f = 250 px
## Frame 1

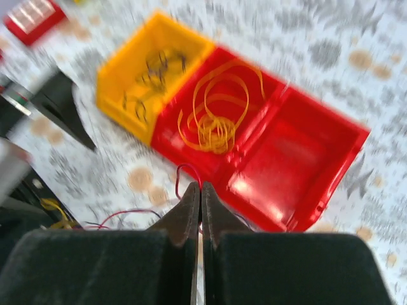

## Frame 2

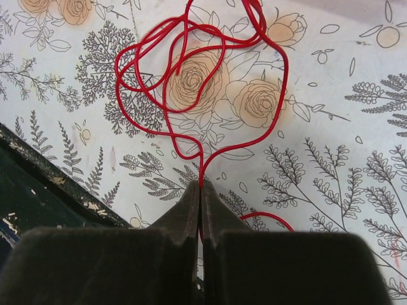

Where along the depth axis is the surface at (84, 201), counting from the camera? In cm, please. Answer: 21.1cm.
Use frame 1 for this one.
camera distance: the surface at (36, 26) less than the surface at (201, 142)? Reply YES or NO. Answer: NO.
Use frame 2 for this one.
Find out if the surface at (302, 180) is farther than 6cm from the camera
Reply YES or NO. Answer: YES.
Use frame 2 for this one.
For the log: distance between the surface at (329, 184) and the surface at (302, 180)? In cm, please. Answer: 1.3cm.
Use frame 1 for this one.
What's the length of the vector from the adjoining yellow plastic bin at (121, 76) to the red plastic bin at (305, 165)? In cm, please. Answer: 32.5cm.
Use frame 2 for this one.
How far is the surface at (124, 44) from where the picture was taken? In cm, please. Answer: 16.2cm.
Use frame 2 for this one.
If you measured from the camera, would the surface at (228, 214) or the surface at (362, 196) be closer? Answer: The surface at (228, 214).
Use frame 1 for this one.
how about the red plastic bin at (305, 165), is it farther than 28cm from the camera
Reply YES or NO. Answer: YES.
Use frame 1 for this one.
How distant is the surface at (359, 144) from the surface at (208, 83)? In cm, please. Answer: 22.9cm.
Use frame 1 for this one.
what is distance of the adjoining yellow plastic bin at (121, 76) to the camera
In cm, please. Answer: 40.5cm.
